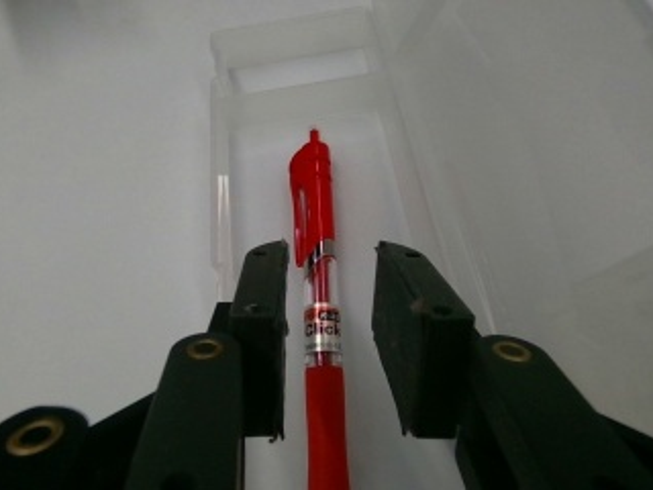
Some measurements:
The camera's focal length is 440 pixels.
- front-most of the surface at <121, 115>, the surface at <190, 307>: the surface at <190, 307>
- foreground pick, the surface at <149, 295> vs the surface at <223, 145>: the surface at <149, 295>
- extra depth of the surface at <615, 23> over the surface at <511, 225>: 2 inches
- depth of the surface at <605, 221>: 6 inches
